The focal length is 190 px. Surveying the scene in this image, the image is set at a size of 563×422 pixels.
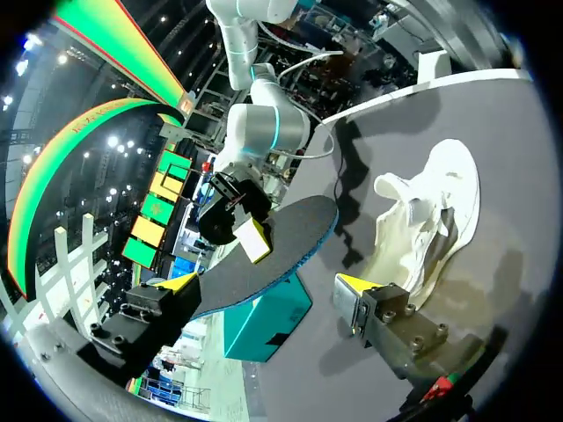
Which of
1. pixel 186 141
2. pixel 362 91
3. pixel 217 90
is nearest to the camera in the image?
pixel 217 90

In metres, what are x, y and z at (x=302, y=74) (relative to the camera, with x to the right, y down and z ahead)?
(0.414, -2.019, 2.220)

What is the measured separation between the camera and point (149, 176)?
600.3 centimetres

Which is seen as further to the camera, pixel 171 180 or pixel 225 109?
pixel 171 180

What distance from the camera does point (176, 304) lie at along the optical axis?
0.238 ft

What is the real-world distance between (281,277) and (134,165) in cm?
702.3

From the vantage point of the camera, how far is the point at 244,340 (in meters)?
0.41

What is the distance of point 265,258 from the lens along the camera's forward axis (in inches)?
6.43

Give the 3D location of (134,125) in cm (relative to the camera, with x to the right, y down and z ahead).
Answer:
(-412.8, -248.3, 389.9)

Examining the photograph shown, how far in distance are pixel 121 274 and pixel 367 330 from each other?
8.94 m

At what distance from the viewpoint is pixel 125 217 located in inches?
213.09

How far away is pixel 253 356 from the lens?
17.20 inches

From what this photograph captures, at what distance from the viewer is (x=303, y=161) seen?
0.92 metres

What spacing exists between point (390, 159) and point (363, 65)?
259.6 centimetres

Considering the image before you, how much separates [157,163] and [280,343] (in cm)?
747.1

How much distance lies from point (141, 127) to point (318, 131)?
5.95 meters

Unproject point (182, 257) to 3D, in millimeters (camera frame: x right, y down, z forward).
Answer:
(-3423, 1779, 6191)

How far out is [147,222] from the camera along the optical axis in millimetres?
5925

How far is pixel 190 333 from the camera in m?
4.54

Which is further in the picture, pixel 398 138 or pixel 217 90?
pixel 217 90

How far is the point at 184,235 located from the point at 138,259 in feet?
7.56

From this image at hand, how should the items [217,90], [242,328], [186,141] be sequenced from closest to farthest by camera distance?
[242,328]
[217,90]
[186,141]
